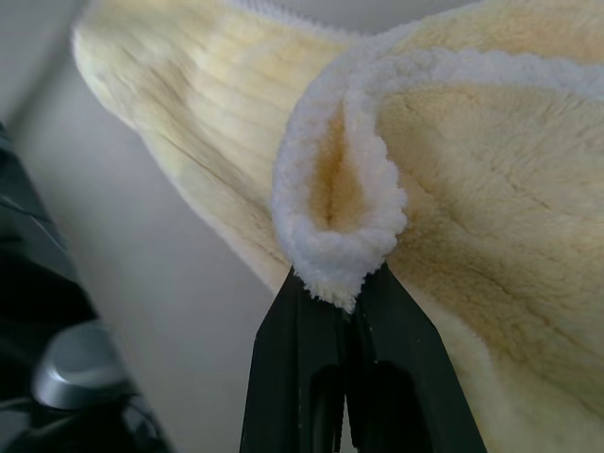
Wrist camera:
For the spot at x=113, y=161 and the spot at x=490, y=62, whose distance to the camera is larger?
the spot at x=113, y=161
nearer the camera? the spot at x=577, y=169 or the spot at x=288, y=355
the spot at x=288, y=355
How far does the camera sit from the spot at x=503, y=199?
approximately 8.3 cm
What's the distance between the spot at x=490, y=62 and the spot at x=113, y=161?
approximately 23.4 cm
How much is the distance from the spot at x=323, y=132 to the spot at x=503, y=199?
approximately 4.3 cm
Can you tell how far the spot at x=323, y=132 is from the camera?
approximately 8.0 cm
